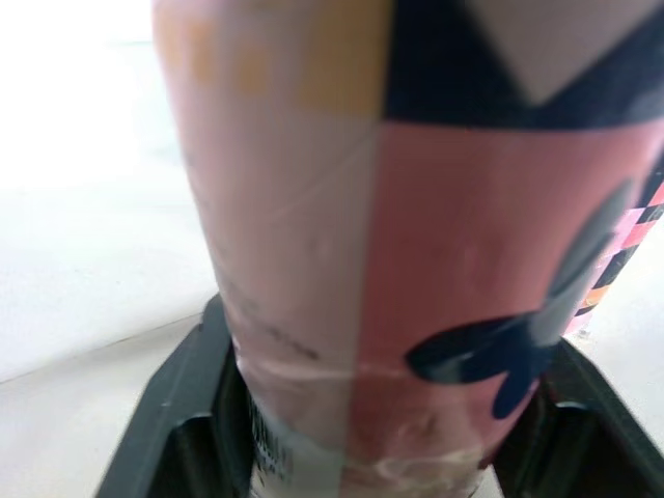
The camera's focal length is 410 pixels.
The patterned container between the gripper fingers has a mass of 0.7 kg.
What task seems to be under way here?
Grasping a patterned container
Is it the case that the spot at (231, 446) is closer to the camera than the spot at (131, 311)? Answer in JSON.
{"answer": true}
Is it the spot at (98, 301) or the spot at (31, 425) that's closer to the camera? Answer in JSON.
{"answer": "spot at (31, 425)"}
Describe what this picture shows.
A close-up of a pink patterned container with dark blue shapes and a barcode sits between two black gripper fingers, with a pale surface and part of another patterned item behind it.
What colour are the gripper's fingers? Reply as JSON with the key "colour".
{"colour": "black"}
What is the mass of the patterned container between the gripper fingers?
0.7 kg
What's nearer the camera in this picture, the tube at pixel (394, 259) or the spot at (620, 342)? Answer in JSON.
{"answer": "tube at pixel (394, 259)"}
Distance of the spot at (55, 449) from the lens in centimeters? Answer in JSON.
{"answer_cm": 9.5}
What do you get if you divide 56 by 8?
Dividing 56 by 8 gives 7.
